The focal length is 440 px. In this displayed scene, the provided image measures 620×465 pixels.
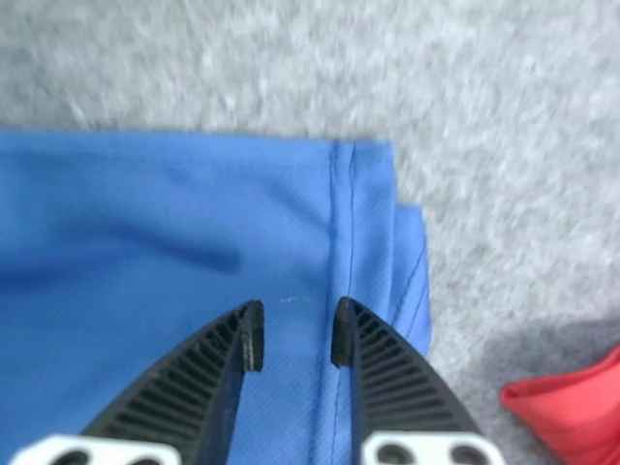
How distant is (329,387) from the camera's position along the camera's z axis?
0.14 metres

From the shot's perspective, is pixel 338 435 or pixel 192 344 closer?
pixel 192 344

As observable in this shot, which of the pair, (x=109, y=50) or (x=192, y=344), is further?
(x=109, y=50)

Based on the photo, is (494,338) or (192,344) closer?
(192,344)

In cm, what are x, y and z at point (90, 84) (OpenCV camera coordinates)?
(-6.9, -4.6, 14.4)

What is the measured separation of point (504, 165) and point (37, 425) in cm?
17.1

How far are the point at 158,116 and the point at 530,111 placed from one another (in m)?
0.12

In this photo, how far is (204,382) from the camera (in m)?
0.09

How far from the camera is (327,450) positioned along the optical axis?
0.14 m

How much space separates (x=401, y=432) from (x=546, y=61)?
131 millimetres

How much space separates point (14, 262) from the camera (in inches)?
5.38

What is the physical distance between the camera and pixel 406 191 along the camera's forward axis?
146mm

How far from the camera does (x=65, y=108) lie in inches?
5.68

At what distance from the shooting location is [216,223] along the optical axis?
14.1 centimetres

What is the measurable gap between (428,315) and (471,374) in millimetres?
25

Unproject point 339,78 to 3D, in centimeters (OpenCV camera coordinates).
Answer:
(1.2, -4.9, 14.5)

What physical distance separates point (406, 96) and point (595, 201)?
0.236 ft

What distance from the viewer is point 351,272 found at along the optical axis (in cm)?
14.2

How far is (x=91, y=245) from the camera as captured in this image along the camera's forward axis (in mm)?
139

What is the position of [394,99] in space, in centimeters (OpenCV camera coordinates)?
(3.0, -4.2, 14.6)

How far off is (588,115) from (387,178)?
0.07 m
